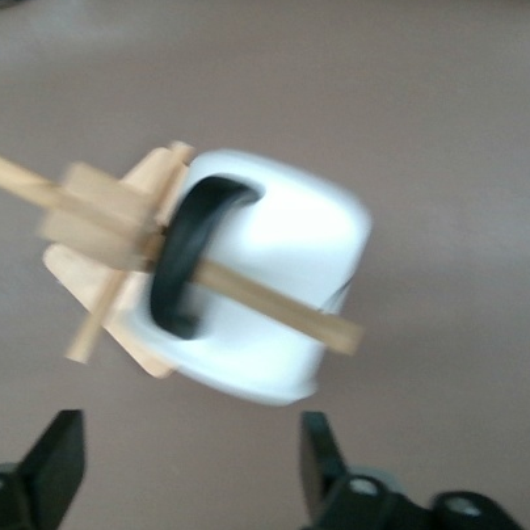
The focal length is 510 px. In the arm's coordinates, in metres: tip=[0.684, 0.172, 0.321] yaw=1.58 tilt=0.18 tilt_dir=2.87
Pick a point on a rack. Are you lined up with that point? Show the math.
Rack: at (95, 218)
Spot straight below the gripper: (197, 350)
Error right in the image ≈ -0.027 m
Error up in the image ≈ 0.074 m
Image right, in the arm's axes = (cos(yaw), sin(yaw)) = (cos(1.58), sin(1.58)) = (-0.009, 1.000)
Image up, in the arm's axes = (-sin(yaw), cos(yaw)) = (-1.000, -0.009)
Move = error right × image right + error up × image up = -0.027 × (-0.009, 1.000) + 0.074 × (-1.000, -0.009) = (-0.074, -0.028) m
New position = tip + move = (0.684, 0.172) + (-0.074, -0.028) = (0.610, 0.144) m
Distance to move = √((-0.074)² + (-0.028)²) = 0.079 m
Lined up (within 0.02 m)? 0.079 ≥ 0.02, so no
